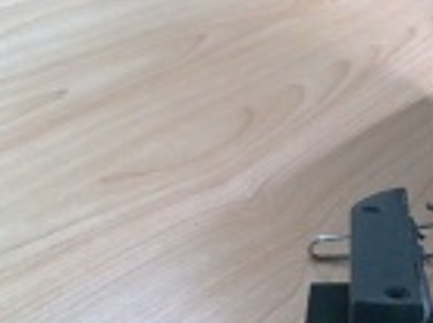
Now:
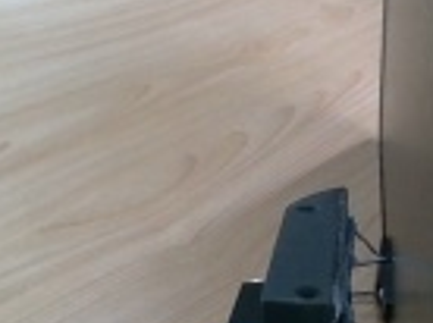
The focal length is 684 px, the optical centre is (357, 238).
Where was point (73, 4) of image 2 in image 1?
out of view
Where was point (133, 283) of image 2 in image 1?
[197, 237]
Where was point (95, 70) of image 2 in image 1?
[149, 18]
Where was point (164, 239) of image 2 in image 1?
[226, 193]
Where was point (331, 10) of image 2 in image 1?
out of view
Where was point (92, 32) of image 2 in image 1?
out of view
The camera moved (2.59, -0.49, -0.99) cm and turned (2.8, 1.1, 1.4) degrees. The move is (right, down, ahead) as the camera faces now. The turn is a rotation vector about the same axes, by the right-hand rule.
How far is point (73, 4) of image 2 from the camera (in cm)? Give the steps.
Same point in image 1: out of view, so can't triangulate
Estimated depth ~ 44.9 cm
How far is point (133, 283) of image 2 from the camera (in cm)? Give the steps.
Same point in image 1: (197, 237)
Lens distortion: small
Without the rotation = (197, 237) rotated by (-2.8, -1.1, -1.4) degrees = (183, 275)
Disparity in x = 183 - 133 = 50 px
Pixels from centre = 183 - 357 = -174 px
Depth = (focal length * move right - pixels from centre * move ahead) / disparity = (684 * 2.59 - (-174) * (-0.99)) / 50 = (1771.56 - 172.26) / 50 = 1599.3 / 50 = 32.0 cm
